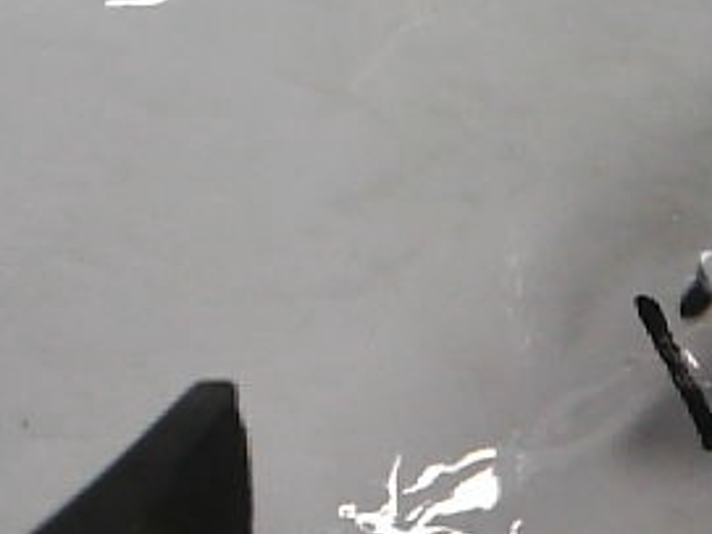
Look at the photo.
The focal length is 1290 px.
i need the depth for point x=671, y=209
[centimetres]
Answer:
25.9 centimetres
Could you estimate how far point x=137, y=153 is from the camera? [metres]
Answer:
0.232 metres
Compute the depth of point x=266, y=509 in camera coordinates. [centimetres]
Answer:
22.4 centimetres
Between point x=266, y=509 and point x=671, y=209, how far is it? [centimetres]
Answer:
9.9 centimetres
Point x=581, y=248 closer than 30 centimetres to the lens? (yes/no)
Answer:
yes
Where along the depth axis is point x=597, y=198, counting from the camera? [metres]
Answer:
0.254 metres
